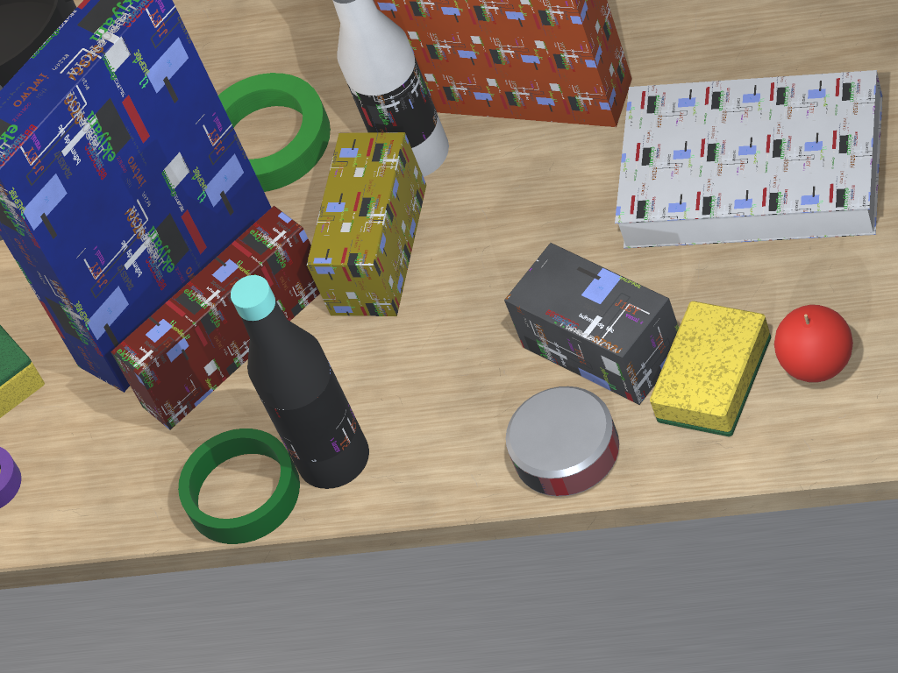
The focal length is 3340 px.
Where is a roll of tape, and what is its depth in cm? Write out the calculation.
Pixel: (225, 451)
Edge pixels: (188, 516), (289, 456)
Apparent size = √((289 - 188)² + (516 - 456)²) = 117 px
True size ≈ 9.3 cm
Distance = focal length × true size / apparent size = 3340 × 9.3 / 117 = 265.5 cm
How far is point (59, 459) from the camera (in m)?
2.741
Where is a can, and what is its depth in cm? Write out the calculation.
Pixel: (562, 441)
Edge pixels: (511, 460), (613, 422)
Apparent size = √((613 - 511)² + (460 - 422)²) = 109 px
True size ≈ 8.4 cm
Distance = focal length × true size / apparent size = 3340 × 8.4 / 109 = 257.4 cm
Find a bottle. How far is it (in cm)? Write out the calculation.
Pixel: (299, 390)
Edge pixels: (260, 397), (329, 363)
Apparent size = √((329 - 260)² + (397 - 363)²) = 77 px
True size ≈ 5.8 cm
Distance = focal length × true size / apparent size = 3340 × 5.8 / 77 = 251.6 cm
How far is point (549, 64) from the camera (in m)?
2.748
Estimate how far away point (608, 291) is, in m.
2.615
